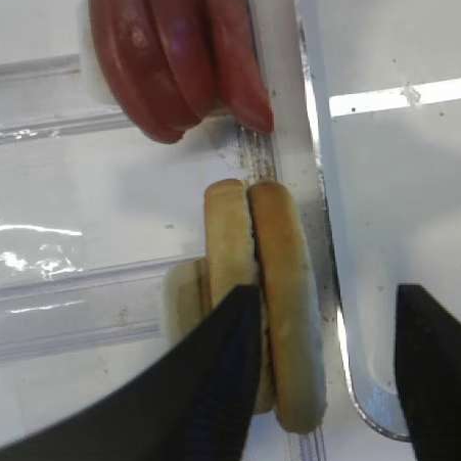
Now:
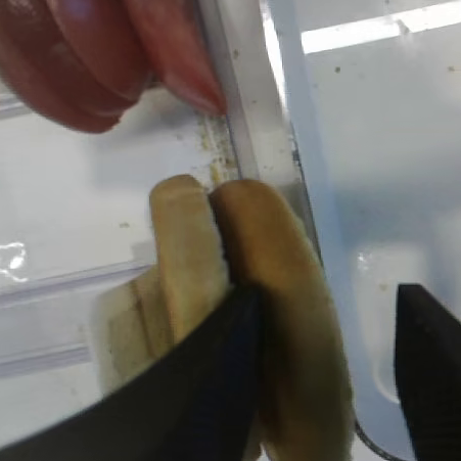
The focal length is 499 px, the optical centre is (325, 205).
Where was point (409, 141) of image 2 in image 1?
[407, 168]
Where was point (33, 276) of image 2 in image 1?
[85, 266]
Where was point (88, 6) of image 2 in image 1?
[186, 45]
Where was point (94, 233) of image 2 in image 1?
[143, 231]
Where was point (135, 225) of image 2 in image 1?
[178, 227]
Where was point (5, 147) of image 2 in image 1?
[78, 156]
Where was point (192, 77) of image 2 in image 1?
[255, 100]
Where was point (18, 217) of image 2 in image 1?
[81, 214]
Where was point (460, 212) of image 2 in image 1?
[446, 228]
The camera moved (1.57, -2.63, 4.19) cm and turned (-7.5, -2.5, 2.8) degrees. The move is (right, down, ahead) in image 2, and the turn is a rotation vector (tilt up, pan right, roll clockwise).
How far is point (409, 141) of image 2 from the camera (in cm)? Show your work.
Same point in image 1: (407, 168)
Lens distortion: small
Without the rotation = (407, 168) rotated by (7.5, 2.5, -2.8) degrees = (428, 96)
Shift in y = 96 - 141 = -45 px
Pixels from centre = 96 - 205 = -109 px
Depth = (focal length * move down - pixels from centre * move ahead) / shift = (499 * (-2.63) - (-109) * 4.19) / (-45) = (-1312.37 - (-456.71)) / (-45) = -855.66 / (-45) = 19.0 cm
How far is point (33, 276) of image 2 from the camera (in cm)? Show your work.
Same point in image 1: (85, 266)
Lens distortion: small
Without the rotation = (85, 266) rotated by (7.5, 2.5, -2.8) degrees = (115, 211)
Shift in x = 115 - 33 = 82 px
Pixels from centre = 115 - 325 = -210 px
Depth = (focal length * move right - pixels from centre * move ahead) / shift = (499 * 1.57 - (-210) * 4.19) / 82 = (783.43 - (-879.9)) / 82 = 1663.33 / 82 = 20.3 cm
